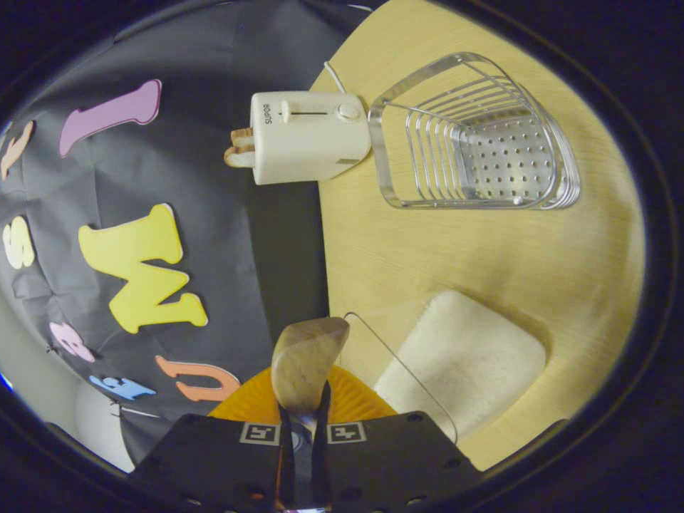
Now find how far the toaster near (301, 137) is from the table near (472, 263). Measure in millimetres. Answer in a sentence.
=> The 3D distance between the table near (472, 263) and the toaster near (301, 137) comes to 267 millimetres.
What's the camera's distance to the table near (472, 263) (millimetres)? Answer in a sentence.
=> The table near (472, 263) appears at a camera distance of 232 millimetres.
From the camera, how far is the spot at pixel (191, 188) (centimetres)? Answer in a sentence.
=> The z-distance from the camera to the spot at pixel (191, 188) is 40.0 centimetres.
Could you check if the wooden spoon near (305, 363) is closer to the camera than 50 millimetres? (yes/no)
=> No.
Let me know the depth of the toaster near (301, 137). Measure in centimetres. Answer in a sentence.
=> The z-distance from the camera to the toaster near (301, 137) is 26.7 centimetres.
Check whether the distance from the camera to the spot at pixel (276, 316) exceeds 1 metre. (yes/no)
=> No.
